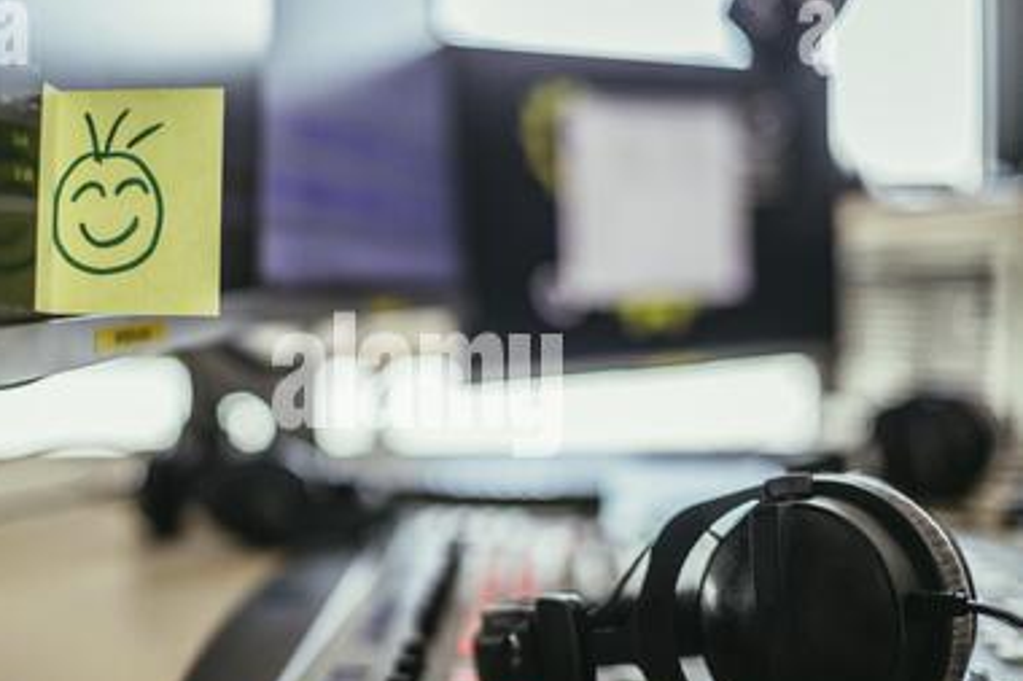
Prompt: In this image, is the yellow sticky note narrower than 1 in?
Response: No

